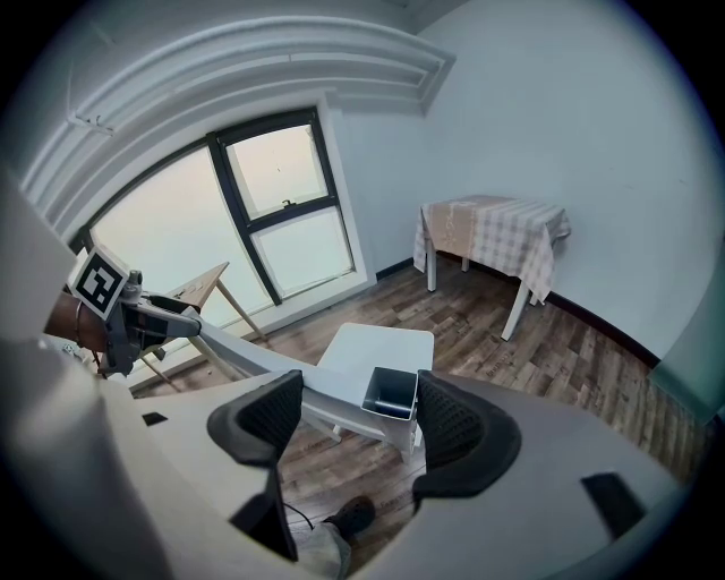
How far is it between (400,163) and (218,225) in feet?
5.629

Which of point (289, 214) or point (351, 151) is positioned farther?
point (289, 214)

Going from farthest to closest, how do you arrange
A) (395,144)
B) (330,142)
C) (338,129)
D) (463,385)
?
(395,144), (330,142), (338,129), (463,385)

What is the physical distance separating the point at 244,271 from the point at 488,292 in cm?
220.3

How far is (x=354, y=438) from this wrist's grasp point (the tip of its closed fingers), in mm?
872

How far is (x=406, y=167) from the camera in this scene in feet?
4.595

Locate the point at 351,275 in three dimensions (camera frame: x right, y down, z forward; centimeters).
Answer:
(-10.9, -14.0, 184.0)

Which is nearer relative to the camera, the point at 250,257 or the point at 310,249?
the point at 250,257

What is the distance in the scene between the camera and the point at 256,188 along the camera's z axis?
1.201 metres

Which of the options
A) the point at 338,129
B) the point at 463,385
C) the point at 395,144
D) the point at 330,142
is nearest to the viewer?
the point at 463,385

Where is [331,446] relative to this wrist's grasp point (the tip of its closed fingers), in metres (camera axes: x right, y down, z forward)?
(-0.139, 0.707, 0.540)

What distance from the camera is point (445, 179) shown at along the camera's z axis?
1.449 metres

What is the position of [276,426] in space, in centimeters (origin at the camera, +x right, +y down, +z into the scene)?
(-3.9, 6.3, 6.1)

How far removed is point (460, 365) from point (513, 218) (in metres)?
0.813

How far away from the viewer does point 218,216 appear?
1.143 meters

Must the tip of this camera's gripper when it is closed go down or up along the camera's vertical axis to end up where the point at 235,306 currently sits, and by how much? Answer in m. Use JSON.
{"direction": "down", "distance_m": 0.079}

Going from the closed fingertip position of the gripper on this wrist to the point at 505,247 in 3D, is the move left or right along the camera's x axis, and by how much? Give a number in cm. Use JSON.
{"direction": "right", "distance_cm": 71.1}

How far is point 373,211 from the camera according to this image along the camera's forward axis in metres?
1.451

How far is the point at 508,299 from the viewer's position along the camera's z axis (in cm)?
115.6

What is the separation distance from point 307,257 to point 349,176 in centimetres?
86.1

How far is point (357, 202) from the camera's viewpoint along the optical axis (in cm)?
133.0

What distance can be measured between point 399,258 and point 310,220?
3.242 feet

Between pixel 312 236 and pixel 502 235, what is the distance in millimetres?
1507

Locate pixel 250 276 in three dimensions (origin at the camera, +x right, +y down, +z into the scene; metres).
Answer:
(-1.059, -0.113, 1.476)

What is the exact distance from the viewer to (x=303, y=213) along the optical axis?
4.748ft

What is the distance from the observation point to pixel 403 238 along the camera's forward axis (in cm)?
172.7

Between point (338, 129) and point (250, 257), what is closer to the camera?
point (338, 129)
